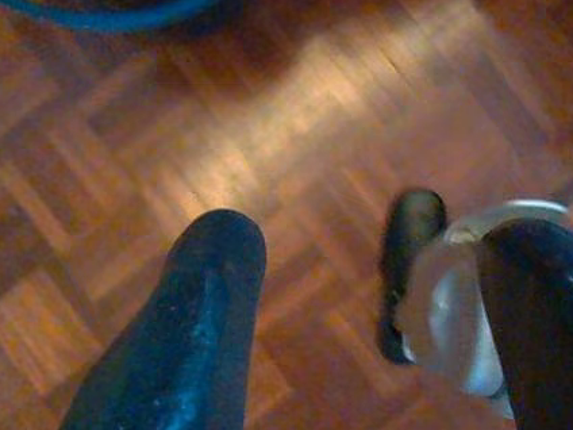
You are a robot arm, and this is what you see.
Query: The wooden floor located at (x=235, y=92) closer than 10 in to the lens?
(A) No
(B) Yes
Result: A
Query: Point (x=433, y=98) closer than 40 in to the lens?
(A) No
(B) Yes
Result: B
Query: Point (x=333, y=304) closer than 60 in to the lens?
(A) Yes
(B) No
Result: A
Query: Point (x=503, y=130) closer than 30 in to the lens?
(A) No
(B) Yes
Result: B
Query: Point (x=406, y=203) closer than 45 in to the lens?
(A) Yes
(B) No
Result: A
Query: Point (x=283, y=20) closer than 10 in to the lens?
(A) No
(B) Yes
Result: A
